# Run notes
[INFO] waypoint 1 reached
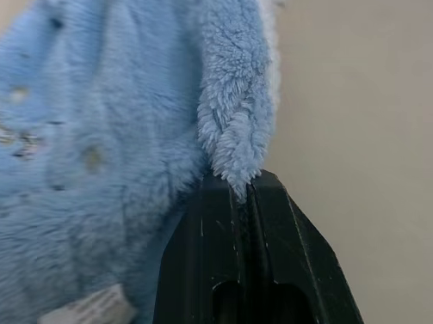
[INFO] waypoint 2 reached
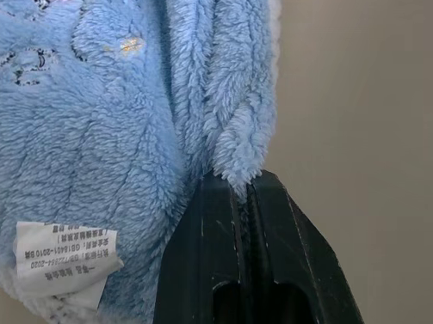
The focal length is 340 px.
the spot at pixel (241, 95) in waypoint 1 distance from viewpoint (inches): 3.5
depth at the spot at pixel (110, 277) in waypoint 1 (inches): 3.2
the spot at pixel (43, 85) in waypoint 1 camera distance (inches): 4.5
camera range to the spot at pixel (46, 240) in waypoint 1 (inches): 3.2
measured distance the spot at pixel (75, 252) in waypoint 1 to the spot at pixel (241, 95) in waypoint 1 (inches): 2.2
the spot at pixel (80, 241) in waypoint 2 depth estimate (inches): 3.1
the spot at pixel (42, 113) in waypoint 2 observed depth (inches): 3.2
